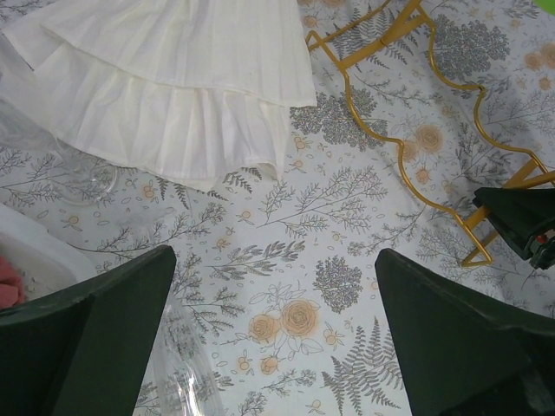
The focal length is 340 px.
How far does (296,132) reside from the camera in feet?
1.34

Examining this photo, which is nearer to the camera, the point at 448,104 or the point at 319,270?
the point at 319,270

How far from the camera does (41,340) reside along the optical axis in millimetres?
68

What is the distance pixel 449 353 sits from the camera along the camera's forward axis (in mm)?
86

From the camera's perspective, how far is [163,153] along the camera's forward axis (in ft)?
1.15

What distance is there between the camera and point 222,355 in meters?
0.34

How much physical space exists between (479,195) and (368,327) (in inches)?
7.84

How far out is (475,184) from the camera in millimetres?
447

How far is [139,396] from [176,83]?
31.3 cm

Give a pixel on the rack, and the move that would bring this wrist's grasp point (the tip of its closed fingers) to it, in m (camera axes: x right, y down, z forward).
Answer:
[400,143], offset (0.158, -0.107, 0.281)

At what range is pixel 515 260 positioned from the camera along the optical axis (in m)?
0.44

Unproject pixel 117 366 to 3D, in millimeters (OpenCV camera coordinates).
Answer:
(-49, 46, 100)

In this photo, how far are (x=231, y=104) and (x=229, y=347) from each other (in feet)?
0.83

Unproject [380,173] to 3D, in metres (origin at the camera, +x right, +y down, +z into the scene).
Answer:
(0.126, -0.049, 0.422)

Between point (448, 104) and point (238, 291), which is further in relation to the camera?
point (448, 104)

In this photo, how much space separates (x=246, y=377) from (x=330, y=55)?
0.40 meters

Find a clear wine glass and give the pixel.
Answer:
(178,381)

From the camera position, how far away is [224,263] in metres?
0.36
